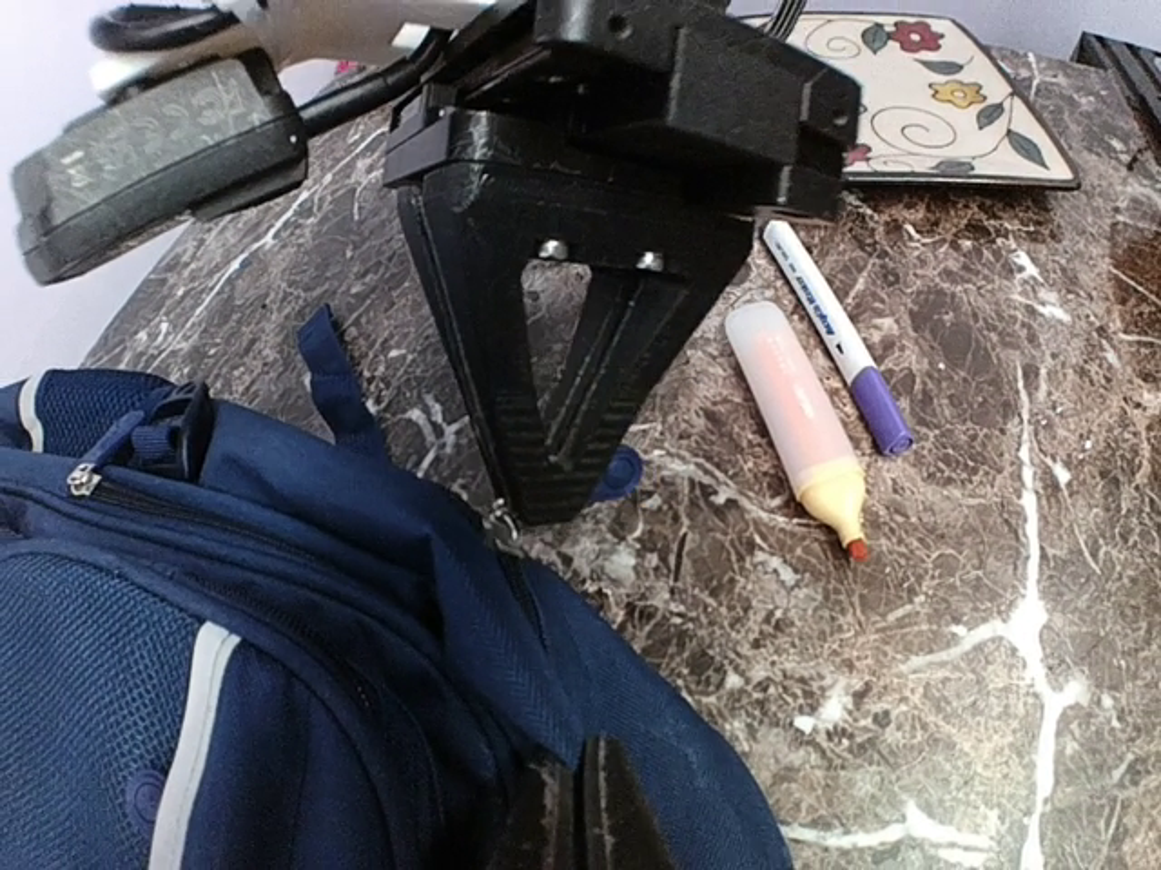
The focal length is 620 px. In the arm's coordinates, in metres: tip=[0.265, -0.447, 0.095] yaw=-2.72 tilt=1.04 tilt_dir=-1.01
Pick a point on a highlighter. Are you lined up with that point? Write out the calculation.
Highlighter: at (811, 443)
Spot straight below the gripper: (648, 783)
Gap right in the image ≈ 0.061 m
Gap up in the image ≈ 0.097 m
Image right, in the arm's axes = (cos(yaw), sin(yaw)) = (cos(-2.72), sin(-2.72)) = (-0.912, -0.409)
Image up, in the arm's axes = (-sin(yaw), cos(yaw)) = (0.409, -0.912)
Move = gap right × image right + gap up × image up = 0.061 × (-0.912, -0.409) + 0.097 × (0.409, -0.912) = (-0.016, -0.113) m
Goal = tip + move = (0.265, -0.447) + (-0.016, -0.113) = (0.249, -0.560) m
Length of the move = √((-0.016)² + (-0.113)²) = 0.114 m
Lined up (within 0.02 m)? 0.114 ≥ 0.02, so no
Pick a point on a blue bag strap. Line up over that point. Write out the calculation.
Blue bag strap: at (336, 390)
Spot straight below the gripper: (648, 783)
Gap right in the image ≈ -0.127 m
Gap up in the image ≈ 0.162 m
Image right, in the arm's axes = (cos(yaw), sin(yaw)) = (cos(-2.72), sin(-2.72)) = (-0.912, -0.409)
Image up, in the arm's axes = (-sin(yaw), cos(yaw)) = (0.409, -0.912)
Move = gap right × image right + gap up × image up = -0.127 × (-0.912, -0.409) + 0.162 × (0.409, -0.912) = (0.182, -0.096) m
Goal = tip + move = (0.265, -0.447) + (0.182, -0.096) = (0.447, -0.543) m
Length of the move = √(0.182² + (-0.096)²) = 0.206 m
Already lined up (within 0.02 m)? 0.206 ≥ 0.02, so no
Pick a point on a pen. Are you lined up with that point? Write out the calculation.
Pen: at (880, 412)
Spot straight below the gripper: (648, 783)
Gap right in the image ≈ 0.088 m
Gap up in the image ≈ 0.106 m
Image right, in the arm's axes = (cos(yaw), sin(yaw)) = (cos(-2.72), sin(-2.72)) = (-0.912, -0.409)
Image up, in the arm's axes = (-sin(yaw), cos(yaw)) = (0.409, -0.912)
Move = gap right × image right + gap up × image up = 0.088 × (-0.912, -0.409) + 0.106 × (0.409, -0.912) = (-0.037, -0.133) m
Goal = tip + move = (0.265, -0.447) + (-0.037, -0.133) = (0.228, -0.580) m
Length of the move = √((-0.037)² + (-0.133)²) = 0.138 m
Lined up (within 0.02 m)? 0.138 ≥ 0.02, so no
